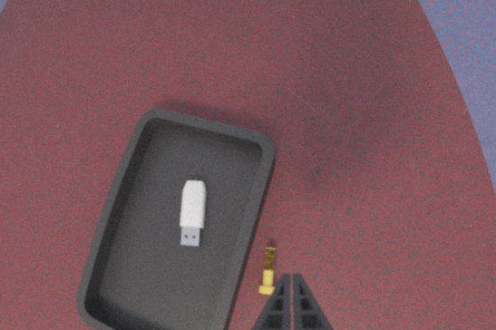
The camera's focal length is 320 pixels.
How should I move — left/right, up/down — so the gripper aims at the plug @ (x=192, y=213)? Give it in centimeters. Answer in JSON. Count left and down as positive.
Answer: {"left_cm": 6.1, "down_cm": -1.3}
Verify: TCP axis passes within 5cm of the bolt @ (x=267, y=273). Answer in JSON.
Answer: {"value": true}
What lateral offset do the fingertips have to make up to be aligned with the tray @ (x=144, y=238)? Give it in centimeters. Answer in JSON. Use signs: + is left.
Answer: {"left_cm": 9.7}
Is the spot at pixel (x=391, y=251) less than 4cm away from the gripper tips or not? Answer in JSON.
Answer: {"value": false}
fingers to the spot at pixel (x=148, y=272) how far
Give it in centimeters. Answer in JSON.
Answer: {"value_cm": 11.4}
